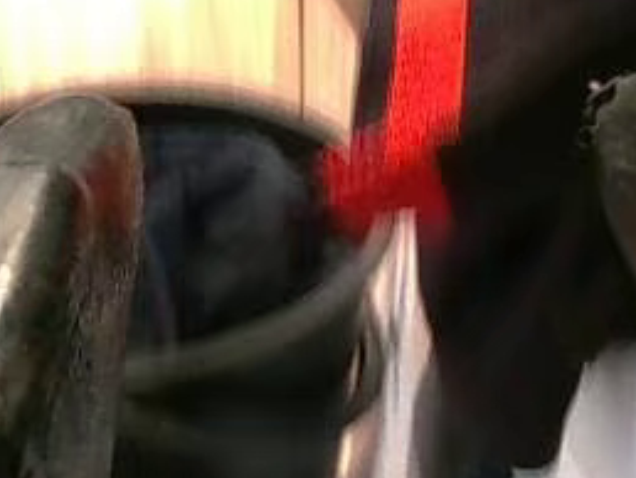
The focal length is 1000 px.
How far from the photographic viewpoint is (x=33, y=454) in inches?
2.43

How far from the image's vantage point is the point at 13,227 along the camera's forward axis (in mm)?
69

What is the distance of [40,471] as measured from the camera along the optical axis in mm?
63

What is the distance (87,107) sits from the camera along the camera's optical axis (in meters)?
0.09

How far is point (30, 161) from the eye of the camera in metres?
0.08

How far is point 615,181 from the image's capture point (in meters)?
0.10

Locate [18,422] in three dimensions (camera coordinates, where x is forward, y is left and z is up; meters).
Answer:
(0.060, 0.018, -0.011)

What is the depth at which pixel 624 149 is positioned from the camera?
0.308ft

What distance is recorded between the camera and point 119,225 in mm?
81

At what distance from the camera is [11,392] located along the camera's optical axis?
60 millimetres
